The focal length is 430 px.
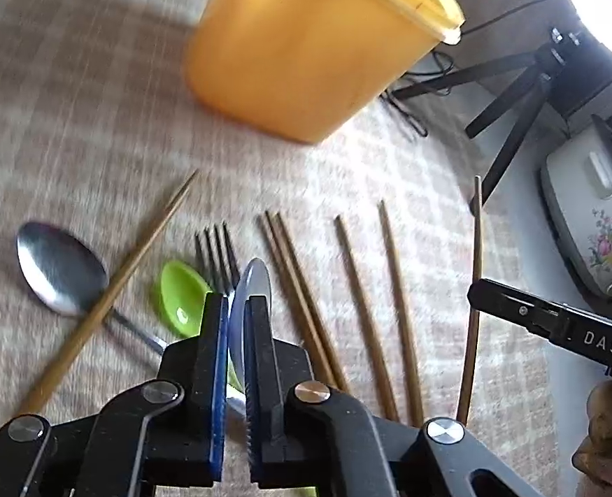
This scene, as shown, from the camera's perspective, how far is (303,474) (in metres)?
0.073

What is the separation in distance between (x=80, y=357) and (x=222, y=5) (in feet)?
0.655

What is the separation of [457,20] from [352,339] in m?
0.200

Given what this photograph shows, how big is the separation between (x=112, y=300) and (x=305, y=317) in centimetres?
10.7

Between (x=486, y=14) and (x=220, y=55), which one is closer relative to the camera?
(x=220, y=55)

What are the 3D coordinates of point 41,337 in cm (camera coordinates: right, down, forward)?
(-11.1, 4.2, 15.7)

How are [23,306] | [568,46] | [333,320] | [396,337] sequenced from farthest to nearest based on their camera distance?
1. [568,46]
2. [396,337]
3. [333,320]
4. [23,306]

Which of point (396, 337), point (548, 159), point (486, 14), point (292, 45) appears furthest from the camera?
point (548, 159)

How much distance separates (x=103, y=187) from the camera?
0.203 meters

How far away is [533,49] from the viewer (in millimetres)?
621

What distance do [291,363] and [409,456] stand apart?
0.114 feet

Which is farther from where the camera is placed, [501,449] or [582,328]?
[501,449]

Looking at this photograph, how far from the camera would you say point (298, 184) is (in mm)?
288

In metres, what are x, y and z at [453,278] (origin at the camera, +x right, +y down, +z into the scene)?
(0.127, 0.028, 0.356)

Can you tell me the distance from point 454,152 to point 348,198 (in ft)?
0.716

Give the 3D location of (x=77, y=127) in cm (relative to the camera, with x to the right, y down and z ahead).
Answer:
(-12.4, -6.5, 20.5)

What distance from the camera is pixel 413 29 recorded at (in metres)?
0.210

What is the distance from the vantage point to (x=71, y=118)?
0.205m

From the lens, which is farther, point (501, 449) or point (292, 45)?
point (501, 449)

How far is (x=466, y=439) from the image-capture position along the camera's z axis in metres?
0.071

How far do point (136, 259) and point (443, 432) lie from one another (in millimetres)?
163

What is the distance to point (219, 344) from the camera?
0.095 meters

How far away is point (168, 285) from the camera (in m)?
0.197
